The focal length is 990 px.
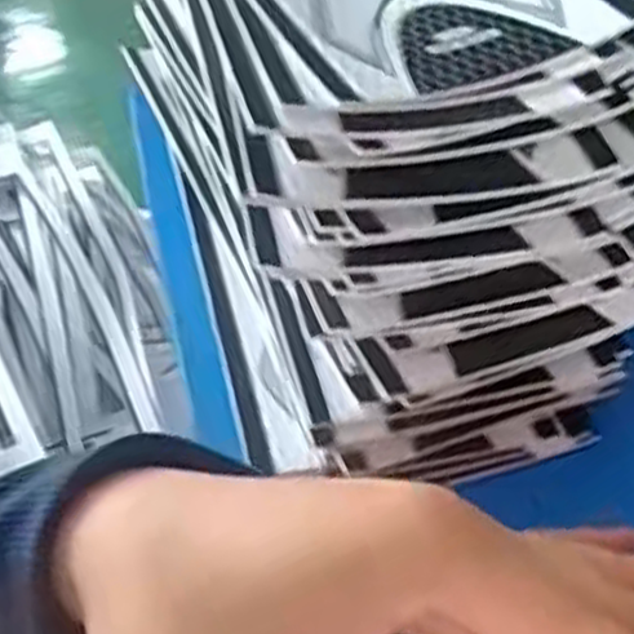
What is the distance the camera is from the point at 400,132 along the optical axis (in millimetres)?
240

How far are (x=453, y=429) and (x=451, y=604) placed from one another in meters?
0.094

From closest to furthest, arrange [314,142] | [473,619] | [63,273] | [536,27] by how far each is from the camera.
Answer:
1. [473,619]
2. [314,142]
3. [536,27]
4. [63,273]

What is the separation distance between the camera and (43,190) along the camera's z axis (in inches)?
31.67

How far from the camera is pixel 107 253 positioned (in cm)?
80.0

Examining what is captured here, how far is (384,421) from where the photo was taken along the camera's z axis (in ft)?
0.900

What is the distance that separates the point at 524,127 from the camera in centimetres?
24.8

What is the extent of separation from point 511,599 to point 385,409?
0.087 meters

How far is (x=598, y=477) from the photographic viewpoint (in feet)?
1.028

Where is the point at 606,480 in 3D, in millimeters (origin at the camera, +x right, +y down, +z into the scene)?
(93, 53, 314)

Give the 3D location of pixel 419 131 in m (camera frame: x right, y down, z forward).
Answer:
(0.025, -0.046, 0.240)

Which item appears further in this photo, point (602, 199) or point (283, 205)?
point (602, 199)

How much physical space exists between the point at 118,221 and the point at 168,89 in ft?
1.278

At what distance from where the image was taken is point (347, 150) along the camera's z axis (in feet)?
0.779

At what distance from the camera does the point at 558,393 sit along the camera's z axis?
0.286 metres

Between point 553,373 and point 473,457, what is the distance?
0.116 ft

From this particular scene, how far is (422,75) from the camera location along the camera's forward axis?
254 mm

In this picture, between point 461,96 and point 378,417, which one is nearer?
point 461,96

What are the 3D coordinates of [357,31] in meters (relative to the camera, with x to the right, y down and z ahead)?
(0.011, -0.080, 0.274)

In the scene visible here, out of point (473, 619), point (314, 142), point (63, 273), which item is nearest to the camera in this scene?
point (473, 619)

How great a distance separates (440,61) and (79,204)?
1.928ft

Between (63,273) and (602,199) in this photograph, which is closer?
(602,199)

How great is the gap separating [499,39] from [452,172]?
0.044 m
